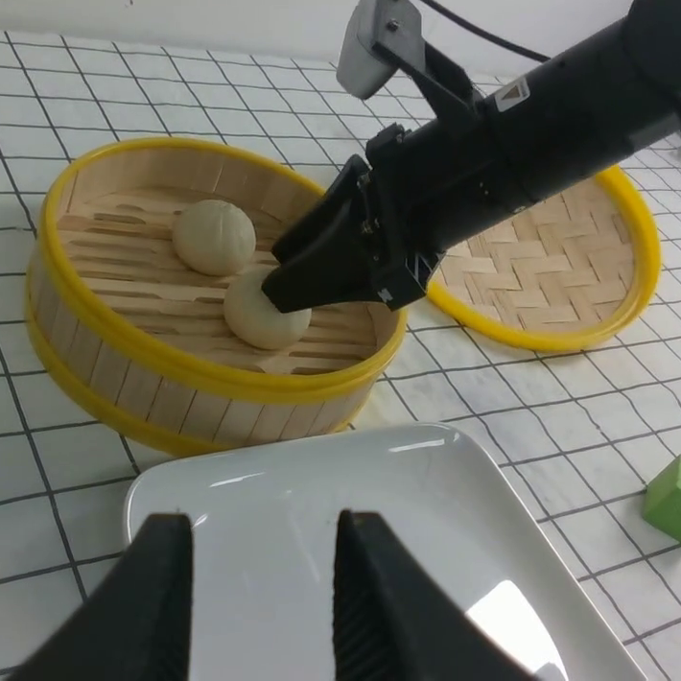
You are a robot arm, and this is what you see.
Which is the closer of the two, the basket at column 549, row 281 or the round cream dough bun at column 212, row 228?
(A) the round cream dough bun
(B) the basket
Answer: A
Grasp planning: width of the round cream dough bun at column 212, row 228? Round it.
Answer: 5 centimeters
